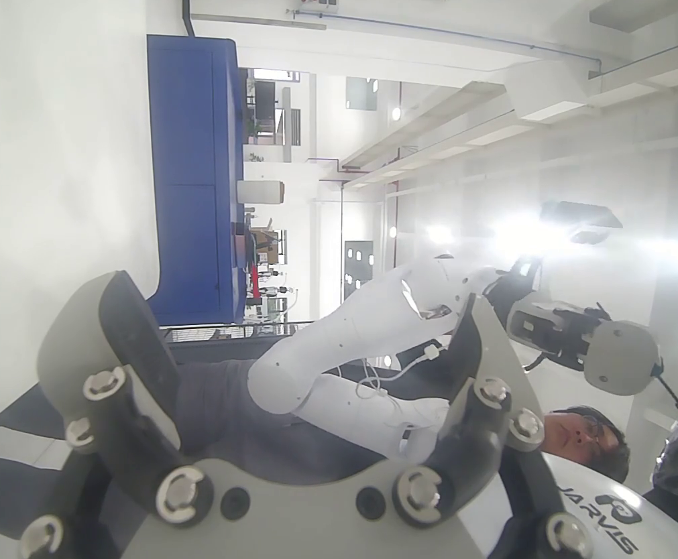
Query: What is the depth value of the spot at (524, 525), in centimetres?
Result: 6.9 centimetres.
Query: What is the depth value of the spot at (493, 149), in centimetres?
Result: 586.6 centimetres.
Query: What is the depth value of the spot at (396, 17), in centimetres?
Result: 402.9 centimetres.
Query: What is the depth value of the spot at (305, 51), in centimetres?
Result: 426.5 centimetres.
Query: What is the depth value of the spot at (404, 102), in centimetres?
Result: 637.6 centimetres.
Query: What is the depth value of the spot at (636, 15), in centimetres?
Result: 404.6 centimetres.
